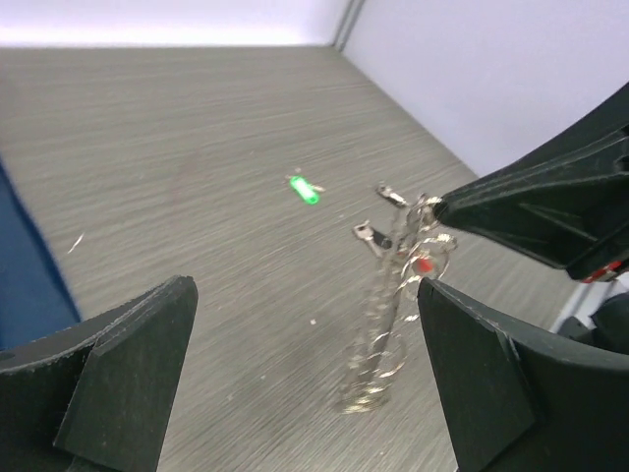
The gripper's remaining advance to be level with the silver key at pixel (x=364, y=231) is 25.0 cm.
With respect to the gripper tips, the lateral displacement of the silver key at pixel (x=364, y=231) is 6.9 cm right.
